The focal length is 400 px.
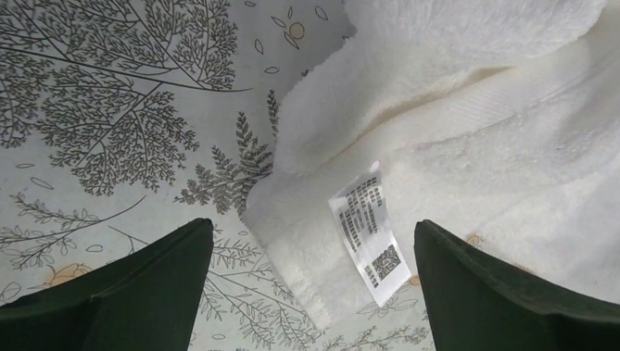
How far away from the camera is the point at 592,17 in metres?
0.148

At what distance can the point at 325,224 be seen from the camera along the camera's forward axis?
17.1 centimetres

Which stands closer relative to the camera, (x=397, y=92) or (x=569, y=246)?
(x=397, y=92)

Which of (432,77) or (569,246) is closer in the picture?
(432,77)

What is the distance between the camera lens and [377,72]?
0.123 m

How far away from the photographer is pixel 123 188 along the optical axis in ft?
0.606

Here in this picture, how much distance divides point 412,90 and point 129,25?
0.115 metres

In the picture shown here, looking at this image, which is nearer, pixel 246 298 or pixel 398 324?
pixel 246 298

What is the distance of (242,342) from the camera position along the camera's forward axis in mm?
247

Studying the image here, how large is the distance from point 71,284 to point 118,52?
4.30 inches

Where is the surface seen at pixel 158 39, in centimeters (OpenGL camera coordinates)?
(-6.3, 5.6, -16.6)

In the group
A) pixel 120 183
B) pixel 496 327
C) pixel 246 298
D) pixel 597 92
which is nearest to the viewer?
pixel 496 327

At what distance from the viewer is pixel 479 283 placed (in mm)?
87

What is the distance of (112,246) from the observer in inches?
7.63

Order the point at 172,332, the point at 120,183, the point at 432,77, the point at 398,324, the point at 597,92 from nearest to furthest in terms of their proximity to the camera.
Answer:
the point at 172,332 → the point at 432,77 → the point at 597,92 → the point at 120,183 → the point at 398,324

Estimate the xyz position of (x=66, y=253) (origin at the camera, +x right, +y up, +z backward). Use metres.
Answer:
(-0.113, -0.036, -0.187)

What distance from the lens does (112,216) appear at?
18.8 cm

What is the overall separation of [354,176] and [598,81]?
10.8 centimetres

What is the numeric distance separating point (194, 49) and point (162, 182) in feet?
0.209

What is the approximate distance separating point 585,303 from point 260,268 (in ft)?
0.588

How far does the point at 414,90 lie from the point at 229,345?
192mm

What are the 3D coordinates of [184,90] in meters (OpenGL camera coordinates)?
(-0.055, 0.038, -0.177)

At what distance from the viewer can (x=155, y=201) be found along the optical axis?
0.631 ft
